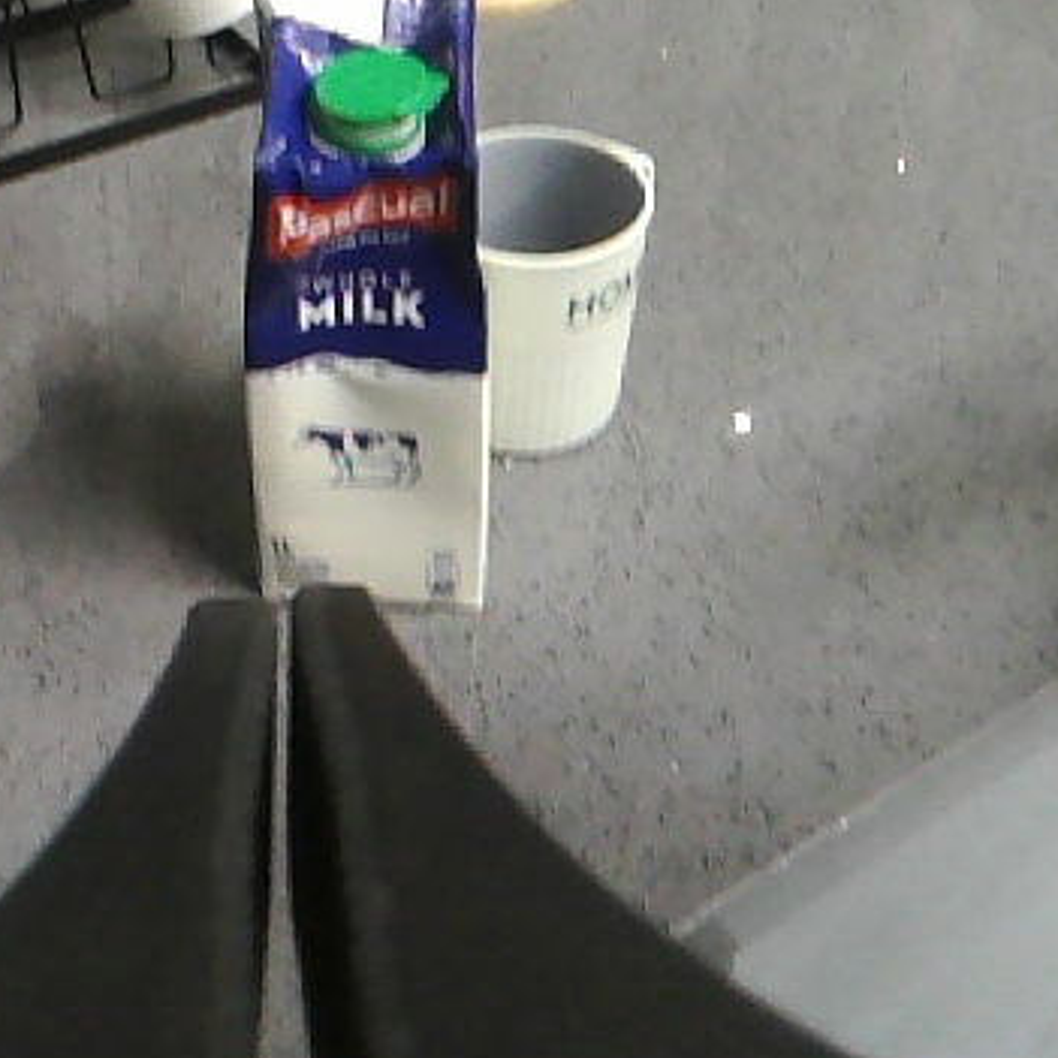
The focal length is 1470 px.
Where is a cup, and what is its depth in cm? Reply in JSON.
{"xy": [565, 191], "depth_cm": 55.3}
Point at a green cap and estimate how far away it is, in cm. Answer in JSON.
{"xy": [375, 94], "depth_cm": 38.3}
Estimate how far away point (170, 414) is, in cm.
57.6
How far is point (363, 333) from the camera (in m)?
0.420
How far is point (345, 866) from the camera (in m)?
0.078
